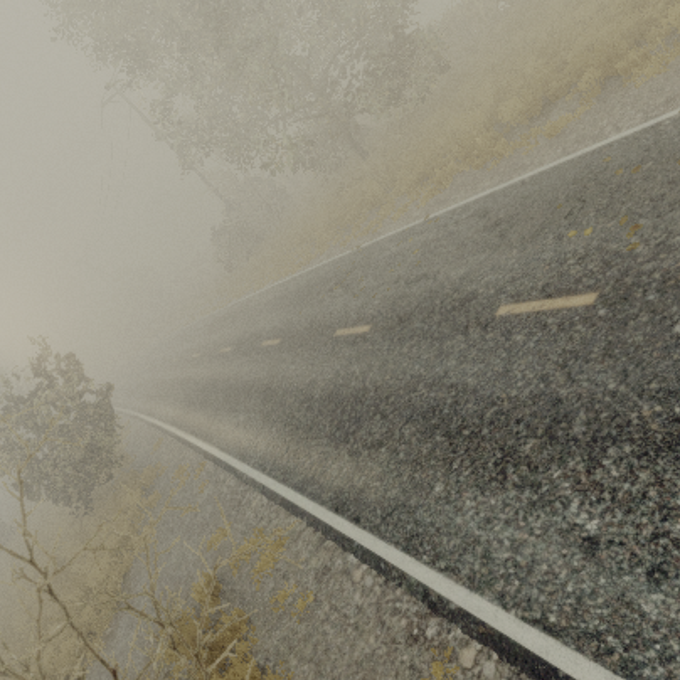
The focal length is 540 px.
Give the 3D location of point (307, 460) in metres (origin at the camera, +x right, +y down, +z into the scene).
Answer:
(-0.61, 2.11, 9.21)

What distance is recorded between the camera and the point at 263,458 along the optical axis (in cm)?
1074

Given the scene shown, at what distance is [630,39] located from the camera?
1183cm

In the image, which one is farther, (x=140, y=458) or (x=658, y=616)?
(x=140, y=458)

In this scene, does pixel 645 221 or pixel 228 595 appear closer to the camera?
pixel 645 221

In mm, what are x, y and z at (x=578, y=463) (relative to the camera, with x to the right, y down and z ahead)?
(2130, 1153, 5146)

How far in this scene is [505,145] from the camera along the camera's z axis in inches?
504

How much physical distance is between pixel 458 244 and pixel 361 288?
3.09 meters

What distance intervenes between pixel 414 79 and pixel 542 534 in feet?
60.4

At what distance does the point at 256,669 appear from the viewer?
6400 millimetres

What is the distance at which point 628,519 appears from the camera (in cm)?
445

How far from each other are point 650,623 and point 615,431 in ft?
5.60

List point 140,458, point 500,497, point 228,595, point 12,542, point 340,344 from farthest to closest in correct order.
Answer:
point 12,542, point 140,458, point 340,344, point 228,595, point 500,497

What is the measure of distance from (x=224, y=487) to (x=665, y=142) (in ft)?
32.2

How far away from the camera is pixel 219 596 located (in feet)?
28.2

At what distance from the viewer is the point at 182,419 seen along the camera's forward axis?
18.4 meters

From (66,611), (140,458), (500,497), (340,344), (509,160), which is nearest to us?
(66,611)

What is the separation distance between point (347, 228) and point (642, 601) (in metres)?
16.9

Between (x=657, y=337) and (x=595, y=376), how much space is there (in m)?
0.63

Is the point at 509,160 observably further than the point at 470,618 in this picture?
Yes

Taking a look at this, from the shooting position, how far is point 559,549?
185 inches

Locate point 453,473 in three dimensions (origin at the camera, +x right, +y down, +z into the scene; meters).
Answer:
(1.26, 1.55, 6.27)
